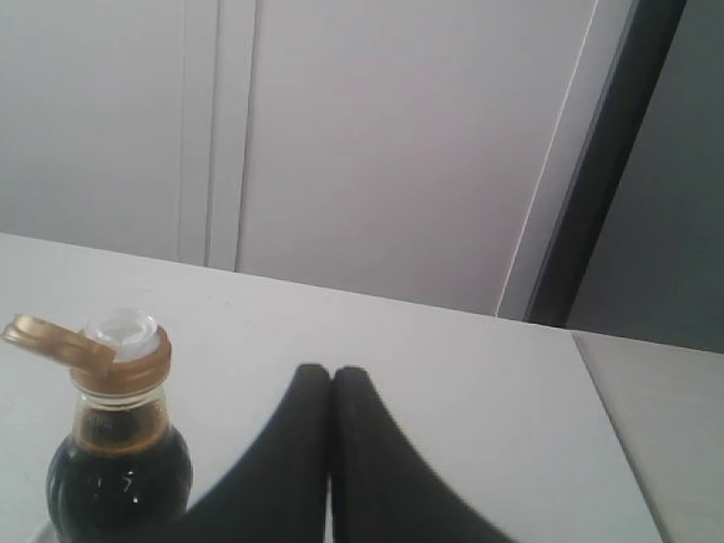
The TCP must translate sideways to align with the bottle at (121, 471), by 8.8 cm left.
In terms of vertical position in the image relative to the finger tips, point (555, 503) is further down.
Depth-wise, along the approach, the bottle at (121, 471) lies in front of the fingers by 11.6 cm.
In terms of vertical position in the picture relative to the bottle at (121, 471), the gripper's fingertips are further up.
